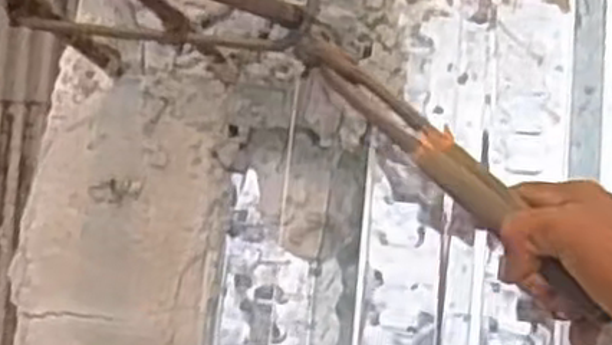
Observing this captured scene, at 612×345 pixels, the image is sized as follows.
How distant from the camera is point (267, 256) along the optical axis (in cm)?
68.3

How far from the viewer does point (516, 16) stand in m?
0.646

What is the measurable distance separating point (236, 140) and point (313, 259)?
9.8 cm

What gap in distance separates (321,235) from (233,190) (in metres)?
0.068

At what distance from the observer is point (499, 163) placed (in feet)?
2.073

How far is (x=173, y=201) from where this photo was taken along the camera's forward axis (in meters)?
0.684

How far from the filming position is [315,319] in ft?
2.215

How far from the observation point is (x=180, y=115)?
69.3 cm

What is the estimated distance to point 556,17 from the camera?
640mm

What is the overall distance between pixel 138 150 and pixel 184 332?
0.424 feet

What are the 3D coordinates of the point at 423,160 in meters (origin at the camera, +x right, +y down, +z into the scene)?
(0.061, -0.006, 0.506)

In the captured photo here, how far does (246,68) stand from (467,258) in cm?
19.7

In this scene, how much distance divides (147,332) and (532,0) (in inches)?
13.38

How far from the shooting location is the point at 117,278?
68.2cm

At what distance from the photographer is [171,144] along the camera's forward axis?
0.691 meters

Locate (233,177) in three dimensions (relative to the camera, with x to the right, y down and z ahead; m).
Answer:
(-0.049, 0.003, 0.687)

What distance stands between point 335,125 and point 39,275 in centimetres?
22.4

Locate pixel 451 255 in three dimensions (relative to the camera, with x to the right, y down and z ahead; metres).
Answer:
(0.093, 0.053, 0.624)
